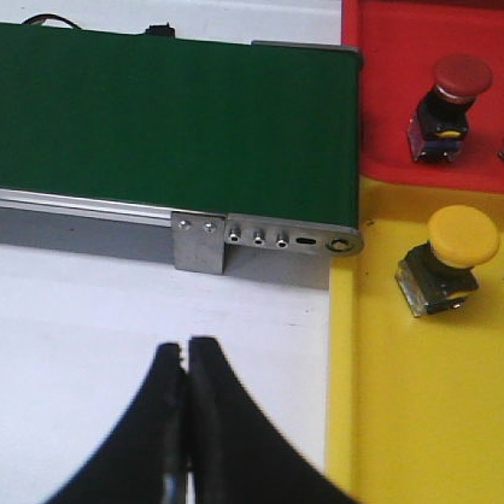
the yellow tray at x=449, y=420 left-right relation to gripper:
right
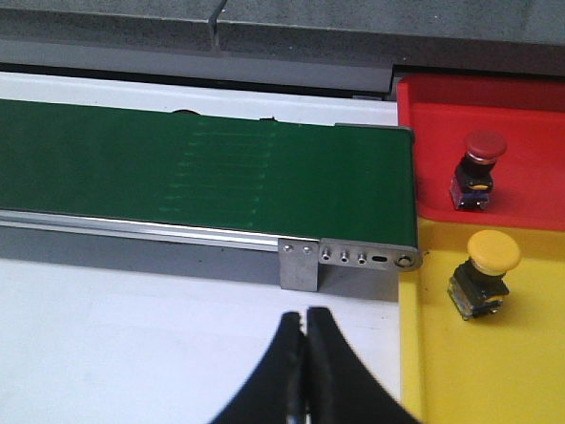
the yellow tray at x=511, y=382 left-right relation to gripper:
right
